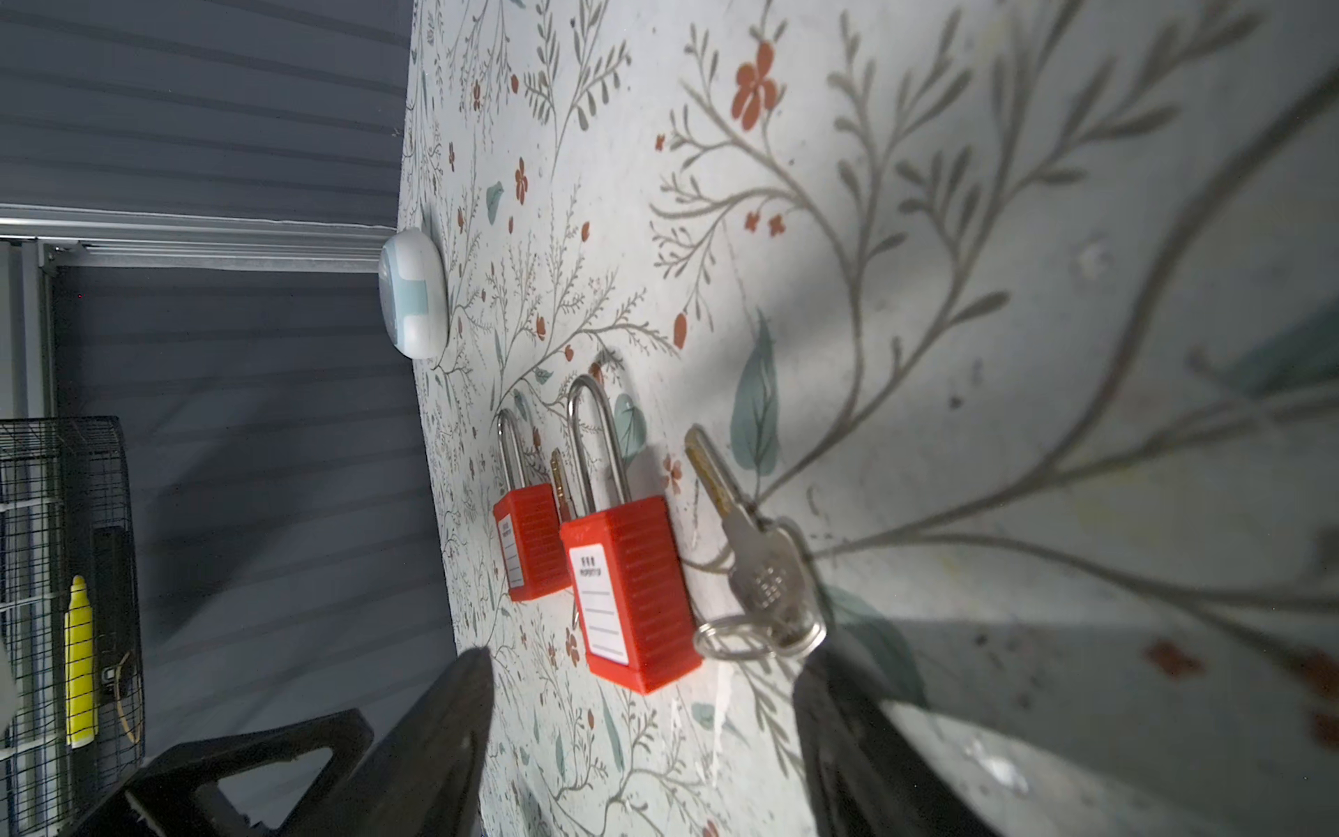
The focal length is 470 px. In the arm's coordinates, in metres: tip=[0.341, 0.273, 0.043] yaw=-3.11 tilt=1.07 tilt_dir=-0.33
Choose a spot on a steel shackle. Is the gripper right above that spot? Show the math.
Steel shackle: at (616, 455)
Going straight down, the gripper lands at: (751, 629)
Gap right in the image ≈ -0.062 m
Gap up in the image ≈ 0.026 m
Image right, in the arm's axes = (cos(yaw), sin(yaw)) = (cos(-3.11), sin(-3.11)) = (-1.000, -0.032)
Image up, in the arm's axes = (-sin(yaw), cos(yaw)) = (0.032, -1.000)
Move = gap right · image right + gap up · image up = -0.062 · (-1.000, -0.032) + 0.026 · (0.032, -1.000) = (0.063, -0.024) m
Goal = tip + move = (0.341, 0.273) + (0.063, -0.024) = (0.404, 0.249) m
Distance to move = √(0.063² + (-0.024)²) = 0.067 m
Lined up (within 0.02 m)? 0.067 ≥ 0.02, so no
